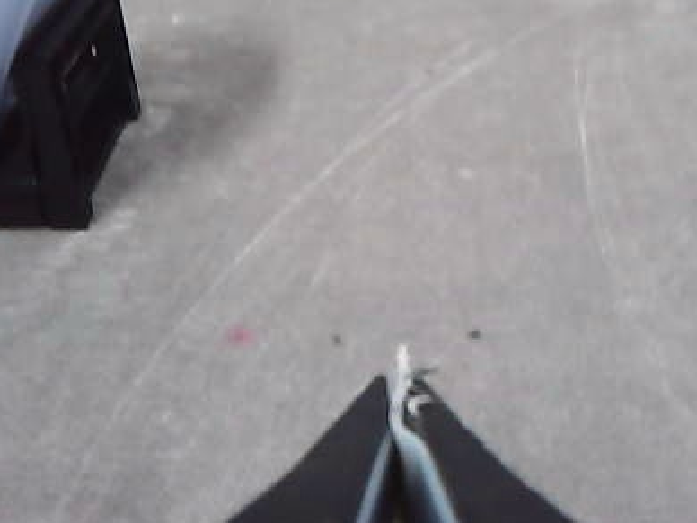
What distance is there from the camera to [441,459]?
0.10 meters

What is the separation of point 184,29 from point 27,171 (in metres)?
0.23

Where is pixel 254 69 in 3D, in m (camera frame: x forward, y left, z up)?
(0.500, 0.058, 0.119)

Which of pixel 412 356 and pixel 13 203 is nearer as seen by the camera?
pixel 412 356

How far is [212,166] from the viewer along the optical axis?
1.340 ft

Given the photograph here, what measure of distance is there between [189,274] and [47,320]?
0.06 m

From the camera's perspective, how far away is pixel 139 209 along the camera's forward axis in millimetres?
378

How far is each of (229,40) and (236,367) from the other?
1.007ft

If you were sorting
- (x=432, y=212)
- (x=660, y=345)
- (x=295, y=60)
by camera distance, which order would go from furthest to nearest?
(x=295, y=60) > (x=432, y=212) > (x=660, y=345)

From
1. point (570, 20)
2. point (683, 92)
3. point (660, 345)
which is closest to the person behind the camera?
point (660, 345)

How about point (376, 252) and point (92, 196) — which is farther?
point (92, 196)

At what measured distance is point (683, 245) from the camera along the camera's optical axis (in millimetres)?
346

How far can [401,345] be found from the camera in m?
0.30

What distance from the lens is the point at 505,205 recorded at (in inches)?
14.74

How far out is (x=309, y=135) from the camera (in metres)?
0.43

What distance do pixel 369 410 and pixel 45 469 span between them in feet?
0.59

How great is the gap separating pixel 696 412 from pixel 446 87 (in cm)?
26.6

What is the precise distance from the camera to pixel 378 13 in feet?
1.89

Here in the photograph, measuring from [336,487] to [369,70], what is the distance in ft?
1.41

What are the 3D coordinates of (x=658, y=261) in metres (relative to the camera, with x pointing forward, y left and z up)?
(0.337, -0.132, 0.000)

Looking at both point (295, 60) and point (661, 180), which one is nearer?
point (661, 180)

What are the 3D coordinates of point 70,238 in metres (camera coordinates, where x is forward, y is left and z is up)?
(0.360, 0.120, 0.010)

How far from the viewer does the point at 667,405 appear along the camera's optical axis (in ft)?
0.90
